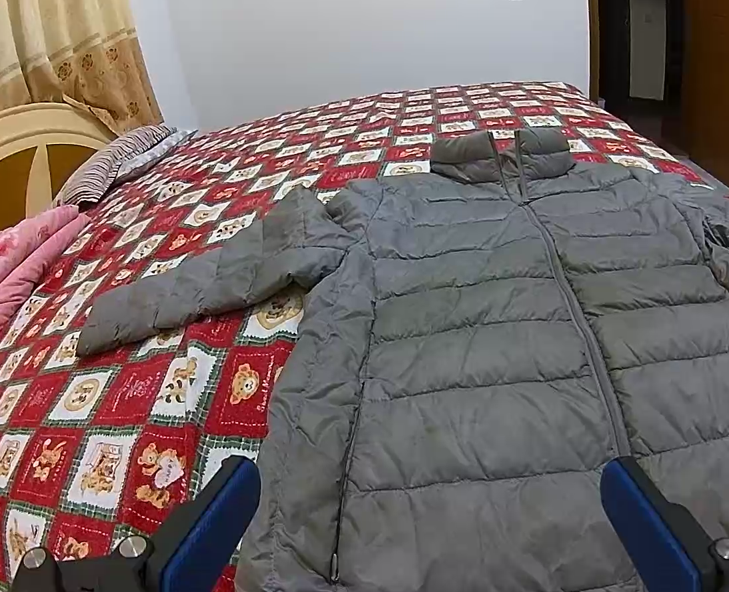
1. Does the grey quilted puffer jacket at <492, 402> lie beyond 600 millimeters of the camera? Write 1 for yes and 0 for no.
0
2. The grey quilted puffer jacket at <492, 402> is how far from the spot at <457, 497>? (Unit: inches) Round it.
3
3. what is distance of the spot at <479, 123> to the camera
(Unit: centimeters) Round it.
84
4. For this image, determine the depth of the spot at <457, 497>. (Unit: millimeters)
210
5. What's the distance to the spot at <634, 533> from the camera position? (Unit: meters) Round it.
0.07
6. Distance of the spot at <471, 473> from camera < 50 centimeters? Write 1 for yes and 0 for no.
1
